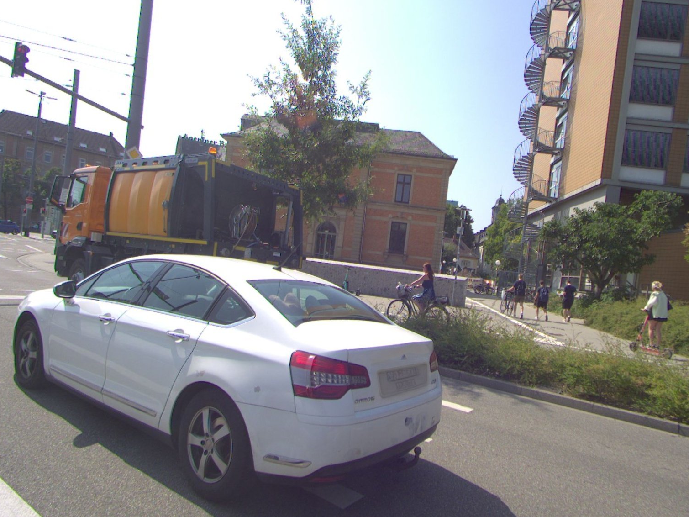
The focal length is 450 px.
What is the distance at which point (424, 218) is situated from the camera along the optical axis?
38.8 metres

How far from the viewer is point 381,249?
39.2m

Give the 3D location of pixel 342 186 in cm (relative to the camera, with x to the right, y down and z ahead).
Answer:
(-3, -144, 943)

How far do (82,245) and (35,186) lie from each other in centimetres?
8005

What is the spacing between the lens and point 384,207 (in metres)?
39.2

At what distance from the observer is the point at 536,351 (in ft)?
23.8

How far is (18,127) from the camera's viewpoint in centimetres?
8372

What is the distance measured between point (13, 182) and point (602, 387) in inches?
3863

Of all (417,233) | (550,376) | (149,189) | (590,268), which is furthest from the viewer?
(417,233)

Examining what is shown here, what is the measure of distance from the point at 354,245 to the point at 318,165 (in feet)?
93.0

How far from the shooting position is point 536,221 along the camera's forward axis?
39.4m

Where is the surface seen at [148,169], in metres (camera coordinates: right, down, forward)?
(-3.67, -1.60, 8.84)

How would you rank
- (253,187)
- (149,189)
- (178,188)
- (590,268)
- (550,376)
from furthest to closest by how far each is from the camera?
(590,268) → (253,187) → (149,189) → (178,188) → (550,376)

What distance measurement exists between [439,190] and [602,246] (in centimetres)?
1816

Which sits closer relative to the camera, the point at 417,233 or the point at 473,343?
the point at 473,343

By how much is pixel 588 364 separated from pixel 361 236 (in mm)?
32532

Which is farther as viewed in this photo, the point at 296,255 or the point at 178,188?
the point at 296,255

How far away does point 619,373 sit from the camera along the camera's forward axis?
248 inches

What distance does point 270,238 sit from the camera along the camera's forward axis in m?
9.71

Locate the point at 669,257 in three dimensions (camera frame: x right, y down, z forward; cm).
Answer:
(1841, -5, 2438)

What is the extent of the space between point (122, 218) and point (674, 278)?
27.0 m

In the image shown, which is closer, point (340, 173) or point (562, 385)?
point (562, 385)

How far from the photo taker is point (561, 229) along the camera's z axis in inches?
1002
